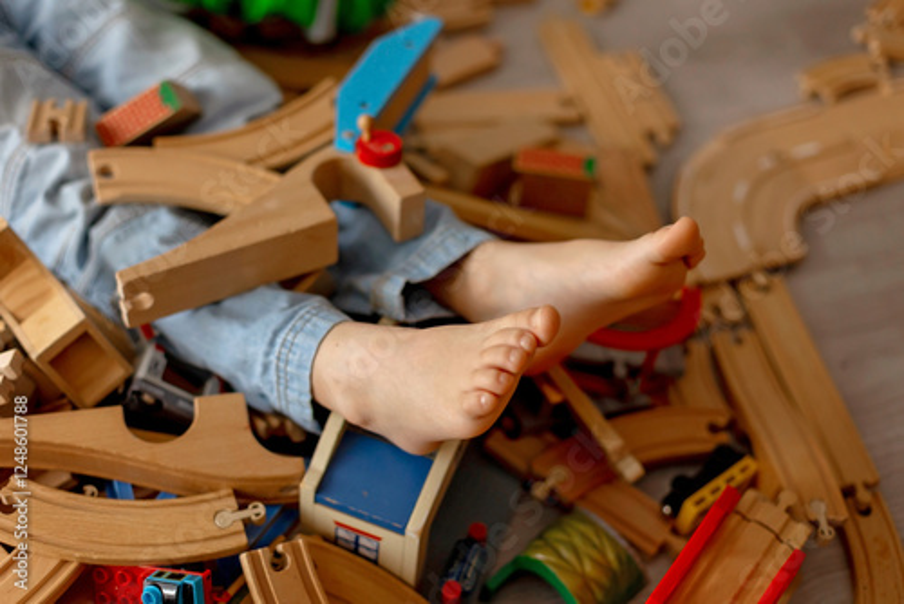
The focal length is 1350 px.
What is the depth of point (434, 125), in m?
0.95
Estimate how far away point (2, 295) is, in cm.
70.7
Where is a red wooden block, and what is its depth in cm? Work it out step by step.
Position in the image: (149, 114)
Opposite edges: (98, 134), (194, 98)
Apparent span = sqrt((194 - 98)**2 + (134 - 98)**2) = 103 px
True span ~ 6.0 cm
Distance = focal length * true span / apparent span = 1350 * 6.0 / 103 = 78.6 cm
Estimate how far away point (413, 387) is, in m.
0.66
